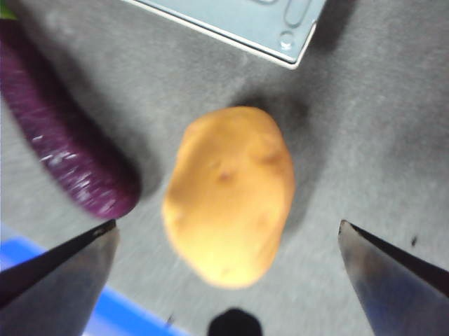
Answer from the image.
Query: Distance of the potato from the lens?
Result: Roughly 139 millimeters from the viewpoint.
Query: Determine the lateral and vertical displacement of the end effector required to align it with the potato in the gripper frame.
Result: Translate 0 millimeters right and 11 millimeters up.
